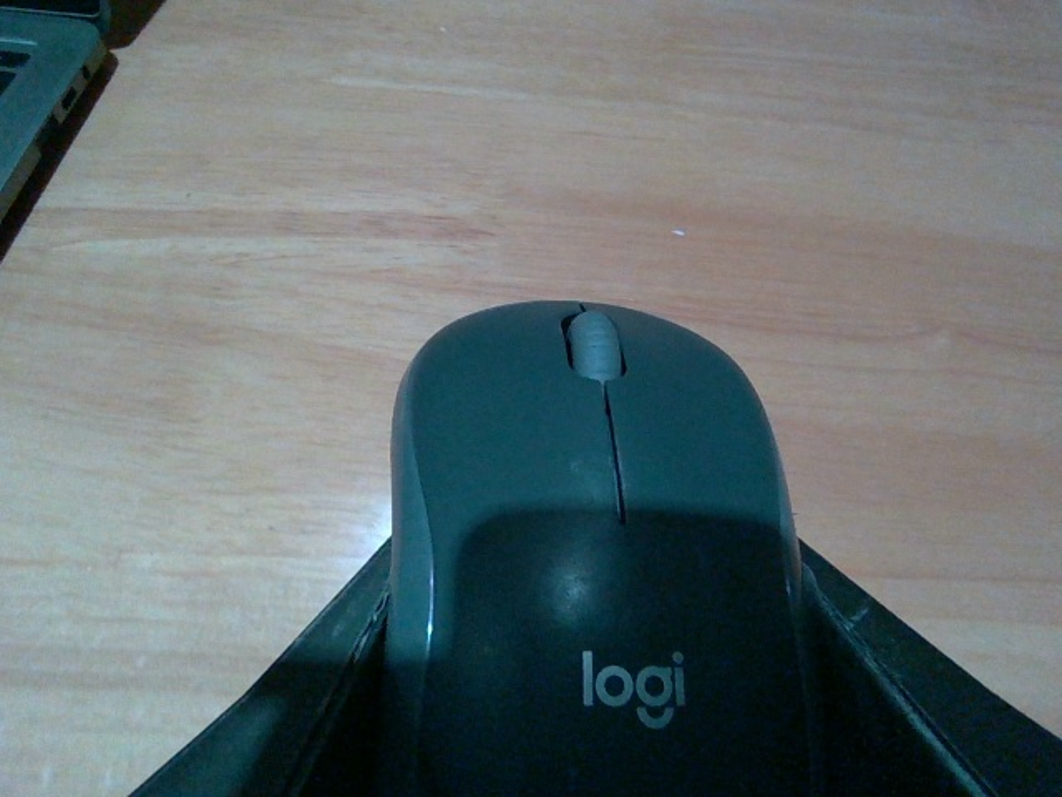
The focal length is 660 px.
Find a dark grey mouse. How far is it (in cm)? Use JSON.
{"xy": [594, 618], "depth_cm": 7.2}
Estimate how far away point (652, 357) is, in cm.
9.8
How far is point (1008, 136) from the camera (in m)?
0.226
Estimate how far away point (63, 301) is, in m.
0.158
